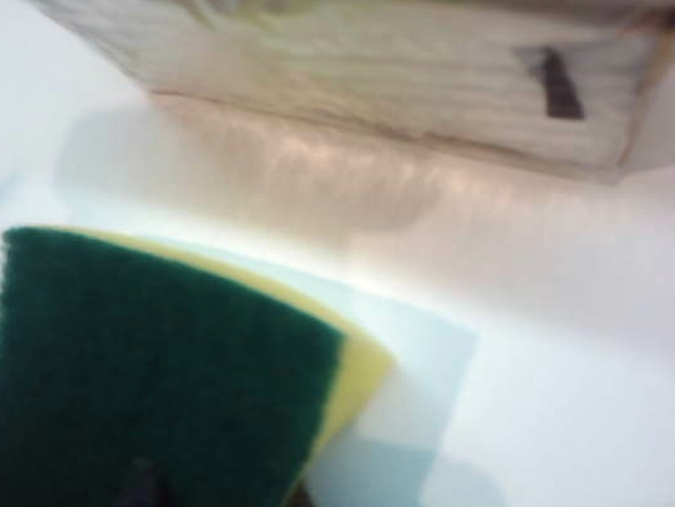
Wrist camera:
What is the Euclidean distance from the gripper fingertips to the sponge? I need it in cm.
About 2.6 centimetres
